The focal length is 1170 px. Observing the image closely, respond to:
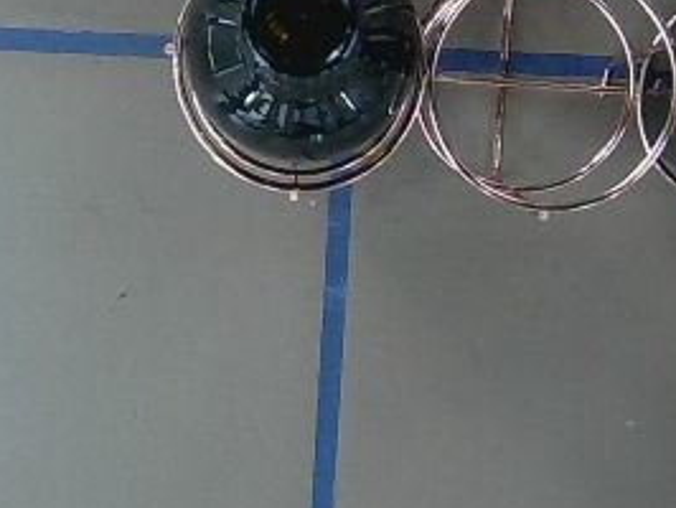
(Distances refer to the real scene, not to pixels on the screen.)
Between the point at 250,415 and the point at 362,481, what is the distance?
5.8cm

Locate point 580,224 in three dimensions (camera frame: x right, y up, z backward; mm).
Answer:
(107, 13, -520)

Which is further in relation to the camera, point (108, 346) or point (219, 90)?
point (108, 346)

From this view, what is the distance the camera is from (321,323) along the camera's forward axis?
527 millimetres

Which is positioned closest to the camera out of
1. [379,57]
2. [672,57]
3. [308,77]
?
[308,77]

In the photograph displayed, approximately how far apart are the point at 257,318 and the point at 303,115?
20.2cm

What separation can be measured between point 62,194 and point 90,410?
0.097m

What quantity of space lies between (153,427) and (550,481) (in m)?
0.179

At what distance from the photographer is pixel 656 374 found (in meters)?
0.532

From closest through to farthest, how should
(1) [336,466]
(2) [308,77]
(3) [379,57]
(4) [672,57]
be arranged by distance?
(2) [308,77] → (3) [379,57] → (4) [672,57] → (1) [336,466]

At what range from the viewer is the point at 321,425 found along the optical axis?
0.534m

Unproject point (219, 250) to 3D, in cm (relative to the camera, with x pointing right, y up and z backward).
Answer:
(-5.2, 0.2, -52.0)

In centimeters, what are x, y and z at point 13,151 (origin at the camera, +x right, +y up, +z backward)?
(-14.1, 4.5, -51.2)

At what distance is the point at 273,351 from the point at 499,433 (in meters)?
0.108

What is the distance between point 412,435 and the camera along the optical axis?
535 mm

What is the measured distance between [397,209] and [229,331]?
0.092m

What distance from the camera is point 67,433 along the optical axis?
53.4 centimetres

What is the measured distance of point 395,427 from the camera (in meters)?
0.535

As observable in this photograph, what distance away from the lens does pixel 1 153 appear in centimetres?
51.2

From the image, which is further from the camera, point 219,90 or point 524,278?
point 524,278

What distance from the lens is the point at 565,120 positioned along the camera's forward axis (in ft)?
1.676

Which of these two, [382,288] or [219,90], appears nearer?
[219,90]

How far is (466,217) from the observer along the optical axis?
0.519 m
